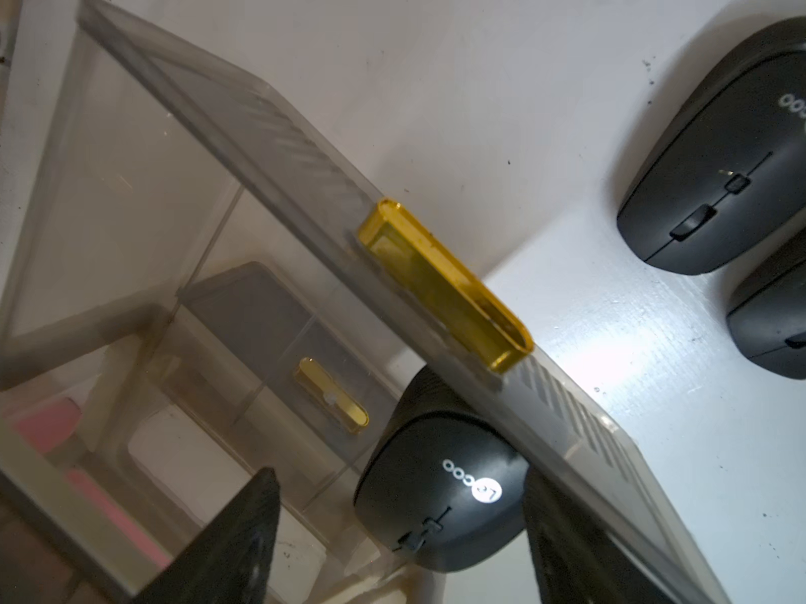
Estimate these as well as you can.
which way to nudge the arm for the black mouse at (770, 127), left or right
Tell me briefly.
Going by the photo, right.

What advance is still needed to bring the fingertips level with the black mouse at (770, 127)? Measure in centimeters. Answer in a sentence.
It's 8.0 centimeters.

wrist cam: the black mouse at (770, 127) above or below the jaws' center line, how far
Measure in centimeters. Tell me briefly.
Target offset 8.5 centimeters up.

